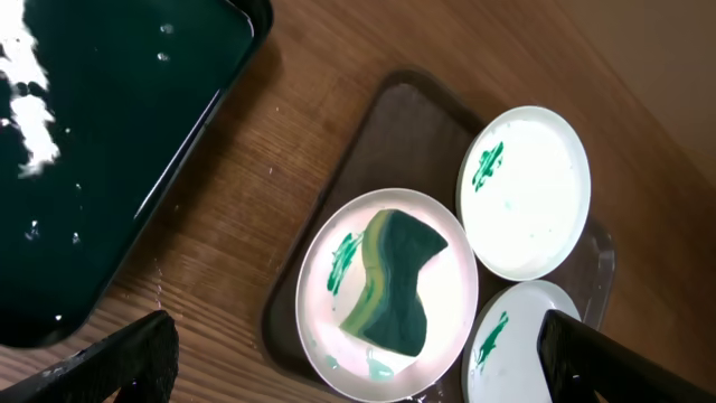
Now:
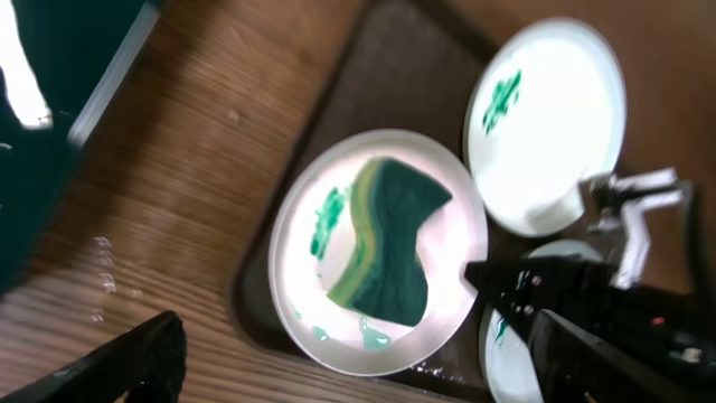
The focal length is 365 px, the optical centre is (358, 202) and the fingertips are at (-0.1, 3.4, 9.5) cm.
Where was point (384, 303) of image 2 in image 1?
[389, 335]
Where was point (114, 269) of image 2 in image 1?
[165, 294]
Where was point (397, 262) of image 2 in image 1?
[401, 298]
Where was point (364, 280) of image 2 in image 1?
[373, 313]
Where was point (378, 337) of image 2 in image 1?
[382, 370]
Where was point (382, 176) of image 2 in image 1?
[389, 225]
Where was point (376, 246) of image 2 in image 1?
[384, 284]
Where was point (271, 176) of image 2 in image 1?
[297, 221]
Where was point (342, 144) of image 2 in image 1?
[357, 198]
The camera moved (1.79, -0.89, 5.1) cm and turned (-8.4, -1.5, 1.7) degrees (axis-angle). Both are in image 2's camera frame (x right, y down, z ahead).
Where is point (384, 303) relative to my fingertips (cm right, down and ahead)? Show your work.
Match in image 1: (389, 335)
Lens distortion: small
Corrected for the turn = (389, 335) rotated by (8.4, 1.5, -1.7) degrees = (400, 276)
Shift in y = 276 - 303 = -27 px
Pixels from centre = 276 - 202 = 74 px
Depth = (focal length * move down - pixels from centre * move ahead) / shift = (365 * (-0.89) - 74 * 5.1) / (-27) = (-324.85 - 377.4) / (-27) = -702.25 / (-27) = 26.0 cm
Right of the camera = (x - centre x) * depth / focal length = (384 - 358) * 26.0 / 365 = 1.9 cm
Down from the camera = (y - centre y) * depth / focal length = (303 - 202) * 26.0 / 365 = 7.2 cm
Offset = (right, down, depth) - fingertips = (1.9, 7.2, 26.0) - (-0.1, 3.4, 9.5) = (2.0, 3.8, 16.5) cm
Would the fingertips close on that exact spot? no
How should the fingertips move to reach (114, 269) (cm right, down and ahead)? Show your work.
Match in image 1: (165, 294)
Lens distortion: small
Corrected for the turn = (165, 294) rotated by (8.4, 1.5, -1.7) degrees = (184, 243)
Shift in x = 184 - 114 = 70 px
Pixels from centre = 184 - 358 = -174 px
Depth = (focal length * move right - pixels from centre * move ahead) / shift = (365 * 1.79 - (-174) * 5.1) / 70 = (653.35 - (-887.4)) / 70 = 1540.75 / 70 = 22.0 cm
Right of the camera ≈ -14.9 cm
Down from the camera ≈ 4.1 cm
Offset = (right, down, depth) - fingertips = (-14.9, 4.1, 22.0) - (-0.1, 3.4, 9.5) = (-14.8, 0.7, 12.5) cm
Would the fingertips close on that exact spot? no
